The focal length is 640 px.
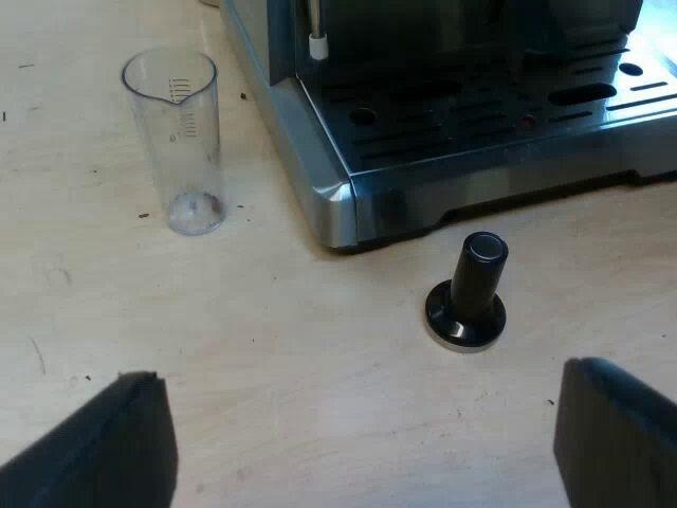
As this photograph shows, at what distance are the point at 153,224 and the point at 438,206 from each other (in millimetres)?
192

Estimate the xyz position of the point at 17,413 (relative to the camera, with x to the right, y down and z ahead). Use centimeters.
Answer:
(-17.6, 7.6, 34.5)

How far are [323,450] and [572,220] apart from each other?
25.2 cm

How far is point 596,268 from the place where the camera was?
1.432ft

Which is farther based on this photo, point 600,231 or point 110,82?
point 110,82

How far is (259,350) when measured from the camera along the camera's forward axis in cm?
37.8

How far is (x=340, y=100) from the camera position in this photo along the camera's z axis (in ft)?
1.471

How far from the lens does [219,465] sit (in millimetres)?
333

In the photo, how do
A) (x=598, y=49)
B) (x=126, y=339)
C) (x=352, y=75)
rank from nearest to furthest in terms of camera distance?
1. (x=126, y=339)
2. (x=352, y=75)
3. (x=598, y=49)

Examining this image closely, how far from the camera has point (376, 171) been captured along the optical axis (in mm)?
404

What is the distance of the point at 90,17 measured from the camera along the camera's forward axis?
60.0cm

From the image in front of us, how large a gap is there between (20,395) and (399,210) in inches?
9.56

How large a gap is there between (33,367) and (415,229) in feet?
0.803

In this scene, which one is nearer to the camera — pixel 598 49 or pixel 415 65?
pixel 415 65

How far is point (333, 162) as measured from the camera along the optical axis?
40.9cm

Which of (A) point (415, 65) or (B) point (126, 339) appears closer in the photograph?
(B) point (126, 339)

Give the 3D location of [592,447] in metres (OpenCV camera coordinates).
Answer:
(0.040, 0.029, 0.105)

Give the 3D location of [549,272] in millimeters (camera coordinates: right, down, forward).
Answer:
(136, 2, 432)

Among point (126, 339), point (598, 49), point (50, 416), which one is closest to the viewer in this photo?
point (50, 416)

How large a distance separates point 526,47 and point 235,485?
389 mm

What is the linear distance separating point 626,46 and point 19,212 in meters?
0.475

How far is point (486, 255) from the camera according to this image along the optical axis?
0.345 meters

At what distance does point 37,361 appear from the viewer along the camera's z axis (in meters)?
0.365
